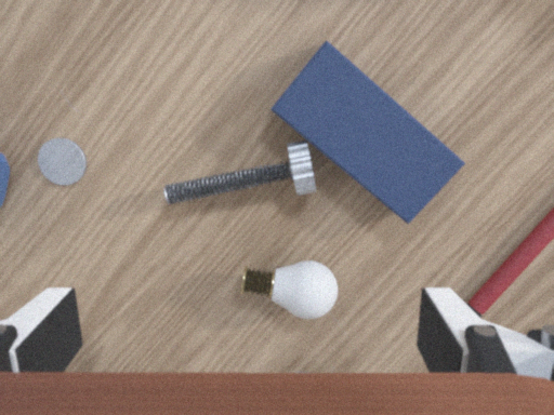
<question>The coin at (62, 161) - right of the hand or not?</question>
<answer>No.</answer>
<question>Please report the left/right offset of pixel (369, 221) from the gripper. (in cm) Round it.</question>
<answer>Roughly 4 cm right for pixel (369, 221).</answer>
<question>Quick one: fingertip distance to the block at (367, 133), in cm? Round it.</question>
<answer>The gap is 7 cm.</answer>
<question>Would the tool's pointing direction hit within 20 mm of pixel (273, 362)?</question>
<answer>No.</answer>
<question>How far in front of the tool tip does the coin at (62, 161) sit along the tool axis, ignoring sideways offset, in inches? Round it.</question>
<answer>2 in along the approach axis.</answer>
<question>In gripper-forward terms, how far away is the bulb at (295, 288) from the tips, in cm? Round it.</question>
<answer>About 4 cm, forward only.</answer>
